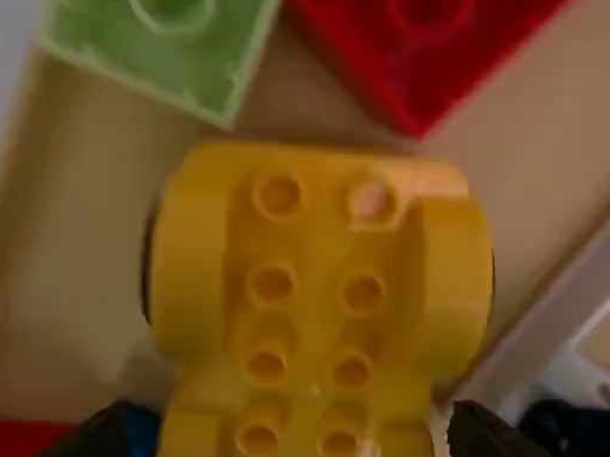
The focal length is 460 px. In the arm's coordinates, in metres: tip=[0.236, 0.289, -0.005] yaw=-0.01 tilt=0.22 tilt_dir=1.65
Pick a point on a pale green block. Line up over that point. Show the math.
Pale green block: at (166, 44)
Going straight down, the gripper lands at: (292, 379)
Error right in the image ≈ -0.020 m
Error up in the image ≈ 0.073 m
Image right, in the arm's axes = (cos(yaw), sin(yaw)) = (cos(-0.01), sin(-0.01)) = (1.000, -0.010)
Image up, in the arm's axes = (-sin(yaw), cos(yaw)) = (0.010, 1.000)
Move = error right · image right + error up · image up = -0.020 · (1.000, -0.010) + 0.073 · (0.010, 1.000) = (-0.019, 0.073) m
Target = tip + move = (0.236, 0.289) + (-0.019, 0.073) = (0.217, 0.362) m
Length of the move = √((-0.019)² + 0.073²) = 0.075 m
Lined up before the move (within 0.02 m)? 0.075 ≥ 0.02, so no
